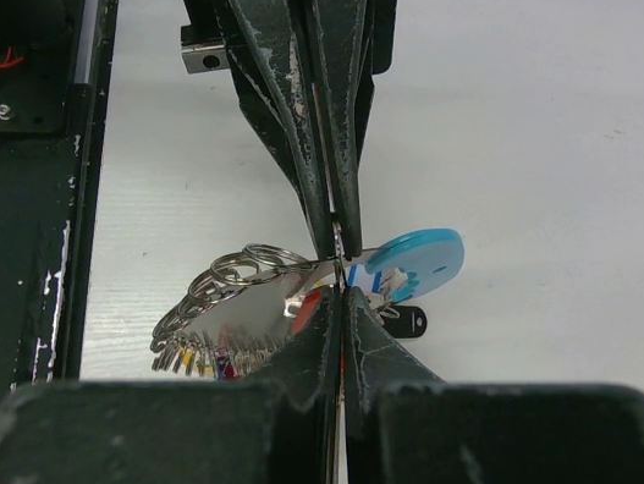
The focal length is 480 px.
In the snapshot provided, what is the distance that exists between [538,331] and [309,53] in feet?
0.971

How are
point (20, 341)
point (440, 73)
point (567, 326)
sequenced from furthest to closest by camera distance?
point (440, 73) > point (567, 326) > point (20, 341)

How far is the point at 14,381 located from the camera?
28.3 centimetres

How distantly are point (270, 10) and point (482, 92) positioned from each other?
35.8 centimetres

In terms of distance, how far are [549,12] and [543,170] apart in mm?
211

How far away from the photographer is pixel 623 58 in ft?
1.595

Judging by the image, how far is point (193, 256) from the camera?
330 millimetres

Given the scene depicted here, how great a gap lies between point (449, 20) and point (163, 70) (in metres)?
0.278

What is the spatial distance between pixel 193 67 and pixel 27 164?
0.715 ft

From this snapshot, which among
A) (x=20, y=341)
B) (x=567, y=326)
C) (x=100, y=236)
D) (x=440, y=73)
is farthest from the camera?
(x=440, y=73)

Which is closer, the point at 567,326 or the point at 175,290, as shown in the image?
the point at 175,290

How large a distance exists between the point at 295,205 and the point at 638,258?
291 mm

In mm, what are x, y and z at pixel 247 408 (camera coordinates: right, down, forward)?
(-5, 12, 34)

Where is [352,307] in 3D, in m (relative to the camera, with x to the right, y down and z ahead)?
(0.008, 0.017, 0.121)

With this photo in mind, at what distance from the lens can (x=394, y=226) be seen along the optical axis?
36.3 centimetres

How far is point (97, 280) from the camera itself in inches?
12.39

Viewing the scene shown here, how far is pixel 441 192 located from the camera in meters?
0.382

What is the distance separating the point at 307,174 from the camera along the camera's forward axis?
0.134 metres

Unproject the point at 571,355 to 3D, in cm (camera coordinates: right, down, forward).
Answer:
(18.4, 8.4, 34.1)

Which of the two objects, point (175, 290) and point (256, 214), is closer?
point (175, 290)

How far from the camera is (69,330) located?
30.0 cm

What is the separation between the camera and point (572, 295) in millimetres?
361

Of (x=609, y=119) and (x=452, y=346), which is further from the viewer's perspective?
(x=609, y=119)
